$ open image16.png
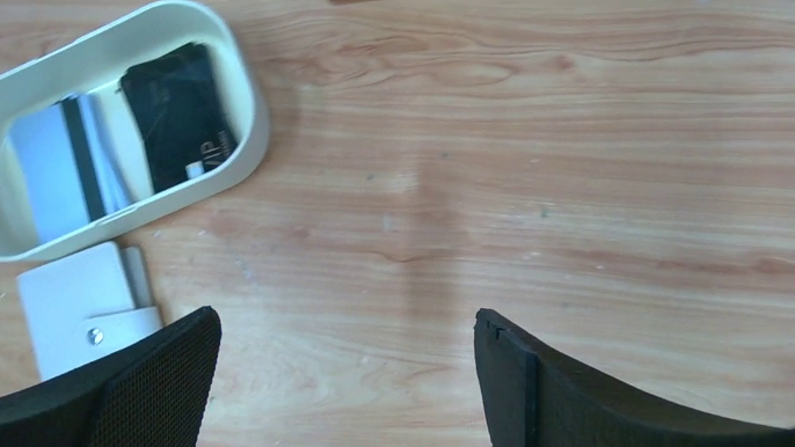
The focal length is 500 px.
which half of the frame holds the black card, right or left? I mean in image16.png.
Left.
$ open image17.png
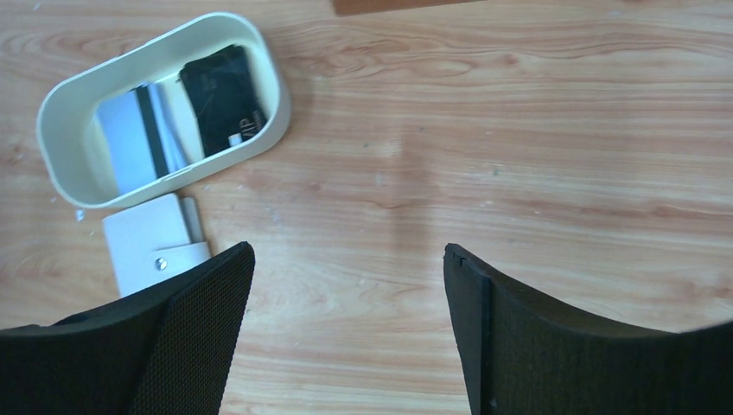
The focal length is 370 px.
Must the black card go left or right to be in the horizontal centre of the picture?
Right.
